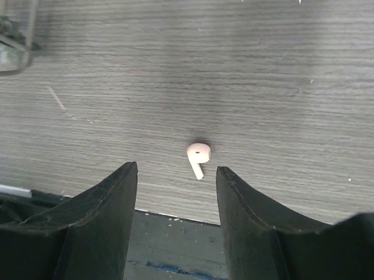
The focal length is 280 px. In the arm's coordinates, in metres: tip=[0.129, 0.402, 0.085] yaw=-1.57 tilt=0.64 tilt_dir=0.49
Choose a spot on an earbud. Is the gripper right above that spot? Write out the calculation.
Earbud: at (197, 157)
Spot straight below the gripper: (206, 138)
Offset right in the image: about -0.003 m
Offset up in the image: about -0.012 m
Image right, in the arm's axes = (cos(yaw), sin(yaw)) = (cos(-1.57), sin(-1.57)) = (0.001, -1.000)
Image up, in the arm's axes = (-sin(yaw), cos(yaw)) = (1.000, 0.001)
Move = offset right * image right + offset up * image up = -0.003 * (0.001, -1.000) + (-0.012) * (1.000, 0.001) = (-0.012, 0.003) m
Target = tip + move = (0.129, 0.402) + (-0.012, 0.003) = (0.117, 0.405) m
Length of the move = sqrt((-0.012)^2 + 0.003^2) = 0.012 m
Lined up (within 0.02 m)? 0.012 < 0.02, so yes
